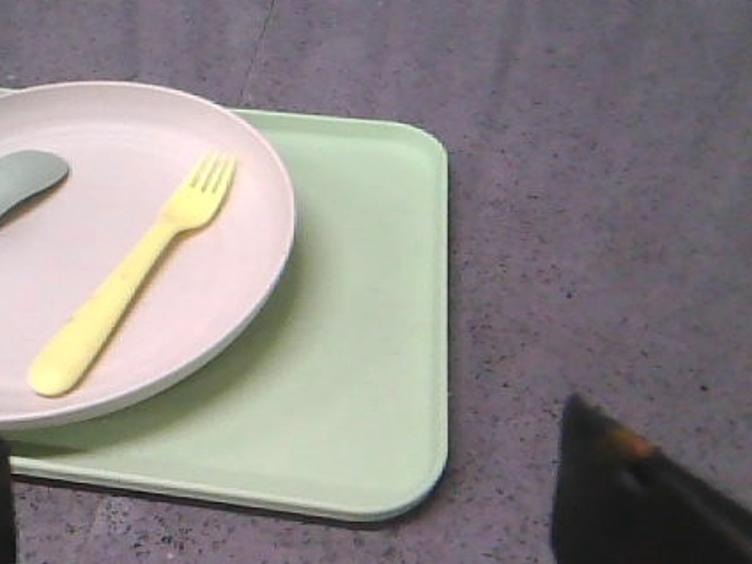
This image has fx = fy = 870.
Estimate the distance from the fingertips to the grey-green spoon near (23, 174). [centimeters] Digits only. 39
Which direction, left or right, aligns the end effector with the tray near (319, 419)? right
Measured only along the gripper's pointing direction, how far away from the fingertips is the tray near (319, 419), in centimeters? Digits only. 21
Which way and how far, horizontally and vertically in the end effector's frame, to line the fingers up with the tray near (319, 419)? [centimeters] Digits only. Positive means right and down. 2, 12
